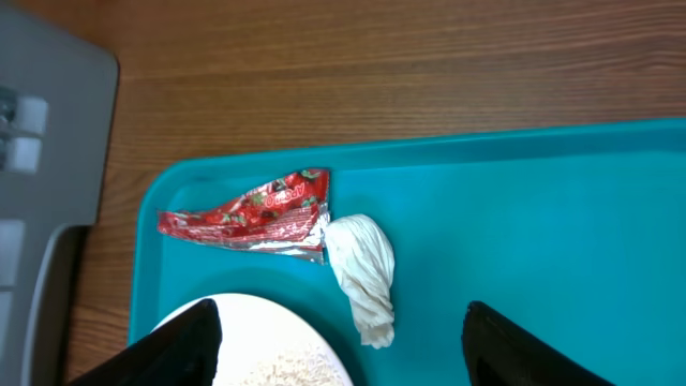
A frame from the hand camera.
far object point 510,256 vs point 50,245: Point 50,245.
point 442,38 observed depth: 26.5 centimetres.
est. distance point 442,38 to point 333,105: 9.7 centimetres.
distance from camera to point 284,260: 26.4 centimetres.
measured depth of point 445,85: 25.8 centimetres.
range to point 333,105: 27.8 centimetres.
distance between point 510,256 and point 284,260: 15.8 centimetres.
